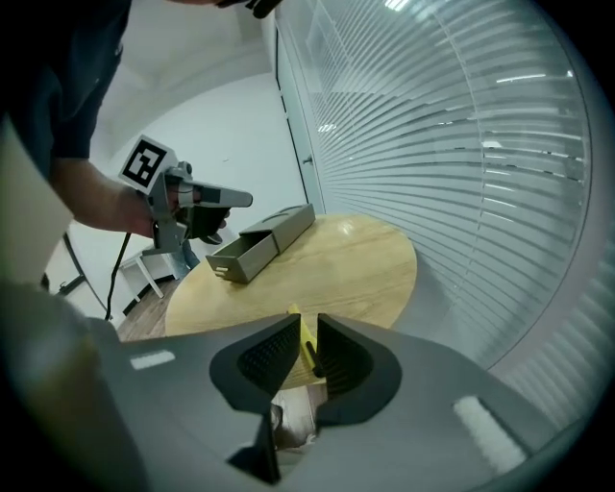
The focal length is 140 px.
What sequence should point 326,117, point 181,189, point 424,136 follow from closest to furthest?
point 181,189 < point 424,136 < point 326,117

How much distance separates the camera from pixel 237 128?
57.06 inches

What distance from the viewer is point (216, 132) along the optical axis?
55.66 inches

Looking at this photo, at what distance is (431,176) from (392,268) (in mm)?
214

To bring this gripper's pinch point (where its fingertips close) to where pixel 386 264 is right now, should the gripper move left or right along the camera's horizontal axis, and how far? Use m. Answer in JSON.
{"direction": "right", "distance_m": 0.131}

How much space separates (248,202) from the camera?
0.214 m

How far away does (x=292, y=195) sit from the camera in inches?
74.58

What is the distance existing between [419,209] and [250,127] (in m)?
2.085

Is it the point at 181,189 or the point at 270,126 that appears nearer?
the point at 181,189

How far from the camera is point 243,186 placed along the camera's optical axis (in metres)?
1.753

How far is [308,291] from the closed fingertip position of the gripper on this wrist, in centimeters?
9.9

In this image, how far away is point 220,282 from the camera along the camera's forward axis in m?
0.279

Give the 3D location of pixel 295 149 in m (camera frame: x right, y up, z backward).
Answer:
(-0.176, 1.193, -1.646)

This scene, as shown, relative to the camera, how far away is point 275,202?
189.5 cm

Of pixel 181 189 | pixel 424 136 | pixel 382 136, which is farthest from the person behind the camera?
pixel 382 136

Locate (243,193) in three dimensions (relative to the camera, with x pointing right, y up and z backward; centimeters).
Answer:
(-10.1, 7.7, -20.6)

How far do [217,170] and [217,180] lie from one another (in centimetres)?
12.8

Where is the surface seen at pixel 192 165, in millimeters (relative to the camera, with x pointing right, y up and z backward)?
(-1579, 1055, -1511)

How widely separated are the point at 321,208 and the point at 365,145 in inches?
33.57

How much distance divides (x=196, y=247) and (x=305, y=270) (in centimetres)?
242.0

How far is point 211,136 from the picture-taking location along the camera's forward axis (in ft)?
4.675

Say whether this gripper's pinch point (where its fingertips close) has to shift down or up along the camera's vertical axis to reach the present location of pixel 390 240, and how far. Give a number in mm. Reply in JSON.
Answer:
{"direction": "up", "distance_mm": 59}

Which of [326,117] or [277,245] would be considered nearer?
[277,245]

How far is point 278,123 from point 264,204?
3.522 feet

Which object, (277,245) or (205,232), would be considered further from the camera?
(277,245)

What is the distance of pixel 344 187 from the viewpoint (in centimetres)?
65.1

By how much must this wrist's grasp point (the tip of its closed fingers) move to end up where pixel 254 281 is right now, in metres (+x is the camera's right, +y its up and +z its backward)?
(-0.097, -0.017, -0.152)
